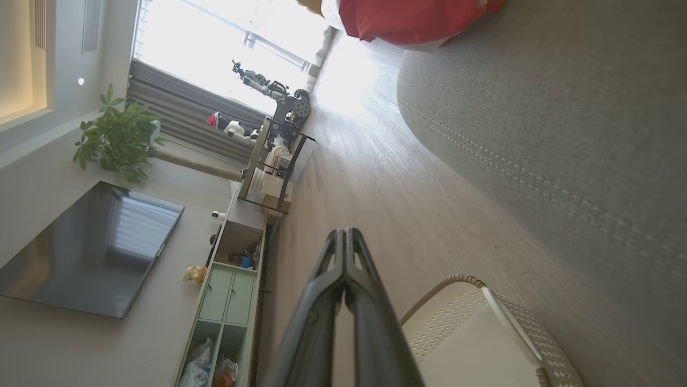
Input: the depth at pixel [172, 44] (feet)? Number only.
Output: 11.0
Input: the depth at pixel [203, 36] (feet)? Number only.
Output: 11.0
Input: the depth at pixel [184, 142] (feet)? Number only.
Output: 12.3
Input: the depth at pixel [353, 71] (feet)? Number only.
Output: 6.6
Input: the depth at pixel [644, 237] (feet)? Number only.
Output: 0.4
